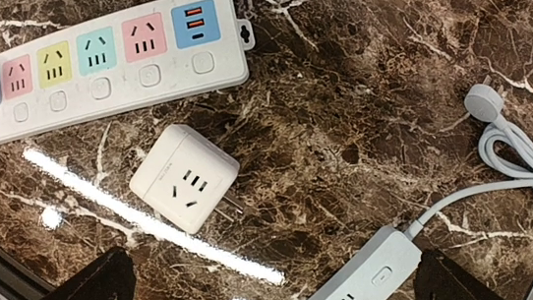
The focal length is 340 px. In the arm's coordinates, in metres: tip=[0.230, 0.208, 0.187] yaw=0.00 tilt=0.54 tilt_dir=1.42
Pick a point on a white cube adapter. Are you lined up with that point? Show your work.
White cube adapter: pixel (184, 178)
Spot straight below the gripper: (257, 184)
Gap right in the image ≈ -0.049 m
Gap up in the image ≈ 0.013 m
Image right, in the arm's axes = (cos(yaw), sin(yaw)) = (cos(0.00), sin(0.00)) = (1.000, 0.000)
Image up, in the arm's axes = (-sin(yaw), cos(yaw)) = (0.000, 1.000)
Move = gap right · image right + gap up · image up = -0.049 · (1.000, 0.000) + 0.013 · (0.000, 1.000) = (-0.049, 0.013) m
Goal = tip + move = (0.230, 0.208) + (-0.049, 0.013) = (0.181, 0.221) m
Distance to move = √((-0.049)² + 0.013²) = 0.051 m
Lined up (within 0.02 m)? 0.051 ≥ 0.02, so no
